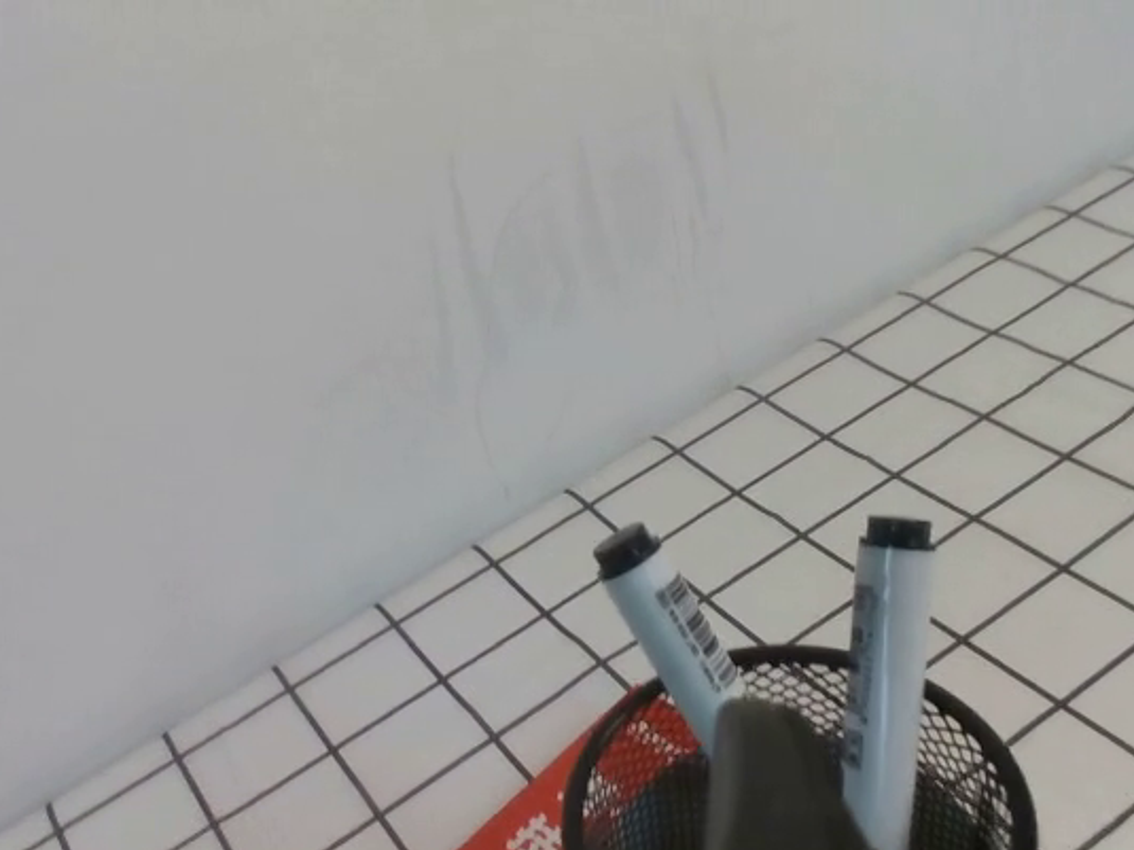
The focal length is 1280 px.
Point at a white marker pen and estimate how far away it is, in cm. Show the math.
Pixel: (658, 605)
Endpoints: (645, 652), (703, 616)
Size in the image = √((703 − 645)² + (652 − 616)²) = 68 px
Real size ≈ 1.3 cm
Distance from the camera = focal length × real size ÷ size in the image = 1280 × 1.3 ÷ 68 = 24.5 cm
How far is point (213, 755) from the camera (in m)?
0.46
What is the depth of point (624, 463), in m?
0.55
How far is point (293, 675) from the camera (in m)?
0.49
